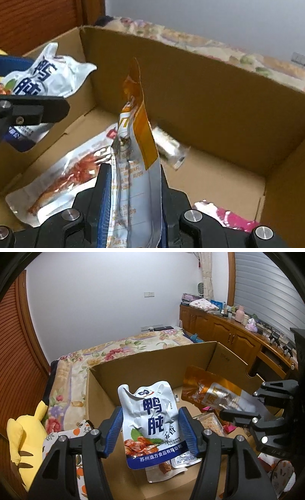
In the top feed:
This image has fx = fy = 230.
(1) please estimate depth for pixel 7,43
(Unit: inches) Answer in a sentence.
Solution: In camera coordinates, pixel 7,43 has a depth of 30.3 inches.
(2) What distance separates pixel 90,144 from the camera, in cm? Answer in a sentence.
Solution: Pixel 90,144 lies at roughly 27.4 centimetres from the camera.
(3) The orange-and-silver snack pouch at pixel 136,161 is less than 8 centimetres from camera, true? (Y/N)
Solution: N.
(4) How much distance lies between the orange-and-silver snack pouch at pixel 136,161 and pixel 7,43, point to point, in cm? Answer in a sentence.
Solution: The actual distance between the orange-and-silver snack pouch at pixel 136,161 and pixel 7,43 is close to 94.1 centimetres.
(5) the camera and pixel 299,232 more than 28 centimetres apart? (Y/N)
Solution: N.
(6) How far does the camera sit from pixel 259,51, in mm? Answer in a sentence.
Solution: Seen from the camera, pixel 259,51 lies at a depth of 1751 millimetres.
